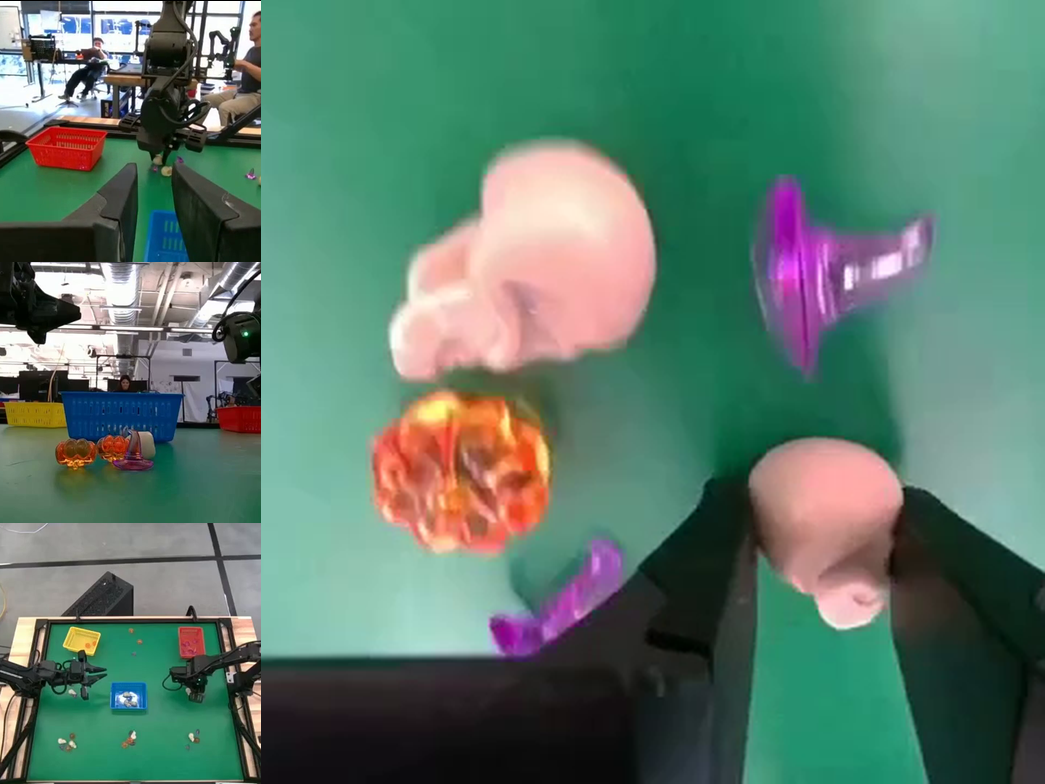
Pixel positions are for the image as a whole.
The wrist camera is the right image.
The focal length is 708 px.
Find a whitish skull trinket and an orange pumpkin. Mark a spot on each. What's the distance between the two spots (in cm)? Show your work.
Whitish skull trinket: at (824, 517), depth ≈ 8.7 cm
Orange pumpkin: at (460, 467), depth ≈ 8.3 cm
Offset in the image plane ≈ 4.4 cm
Depth offset = 8.7 - 8.3 = 0.4 cm
Total distance = √(offset in the image plane² + depth offset²) = √(4.4² + 0.4²) = 4.4 cm
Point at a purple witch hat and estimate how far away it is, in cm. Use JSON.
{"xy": [827, 266], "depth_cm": 8.1}
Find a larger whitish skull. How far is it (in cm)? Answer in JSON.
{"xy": [536, 259], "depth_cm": 7.3}
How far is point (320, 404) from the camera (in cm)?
8.5
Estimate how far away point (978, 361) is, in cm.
8.9
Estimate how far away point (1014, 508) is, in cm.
10.1
